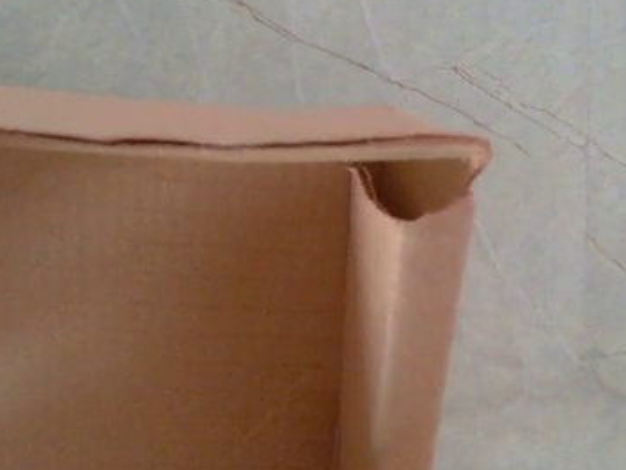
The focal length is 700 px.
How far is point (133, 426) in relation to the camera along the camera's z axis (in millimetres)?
106

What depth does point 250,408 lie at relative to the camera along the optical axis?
4.20 inches

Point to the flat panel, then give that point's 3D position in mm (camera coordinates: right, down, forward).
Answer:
(59, 376), at (-37, 21, 104)

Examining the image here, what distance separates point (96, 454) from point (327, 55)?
0.076m

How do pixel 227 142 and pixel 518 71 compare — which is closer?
pixel 227 142

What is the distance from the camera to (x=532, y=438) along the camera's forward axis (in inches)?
4.94

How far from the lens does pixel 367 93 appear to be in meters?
0.124

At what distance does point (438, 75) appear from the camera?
126 millimetres

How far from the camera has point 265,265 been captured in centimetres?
10.4

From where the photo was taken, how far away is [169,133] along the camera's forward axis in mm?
105

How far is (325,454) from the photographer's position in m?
0.107

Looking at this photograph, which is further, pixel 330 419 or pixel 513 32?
pixel 513 32

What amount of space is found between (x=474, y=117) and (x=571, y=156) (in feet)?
0.067

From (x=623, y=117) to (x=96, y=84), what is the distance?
95mm

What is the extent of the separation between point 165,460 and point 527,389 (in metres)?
0.066

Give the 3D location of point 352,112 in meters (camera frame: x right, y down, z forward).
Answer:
(0.007, -0.021, 0.121)

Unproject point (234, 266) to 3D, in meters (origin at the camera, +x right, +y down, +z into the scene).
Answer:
(-0.011, 0.005, 0.104)

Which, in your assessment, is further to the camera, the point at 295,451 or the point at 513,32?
the point at 513,32
